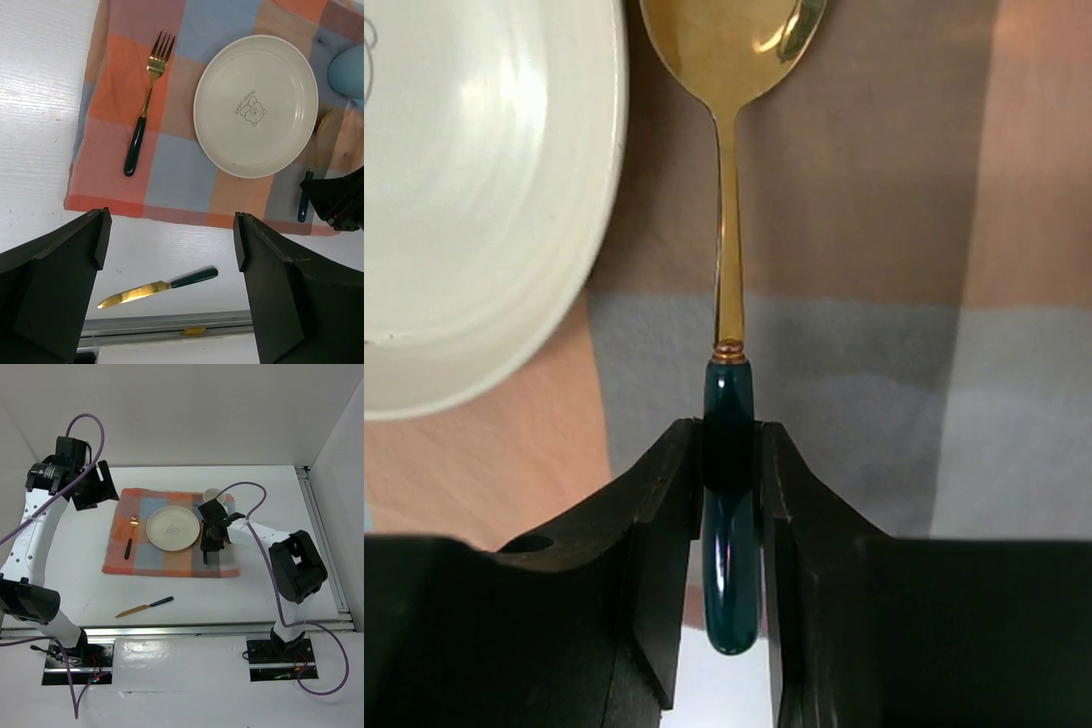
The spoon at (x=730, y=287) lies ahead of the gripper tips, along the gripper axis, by 0.7 inches.
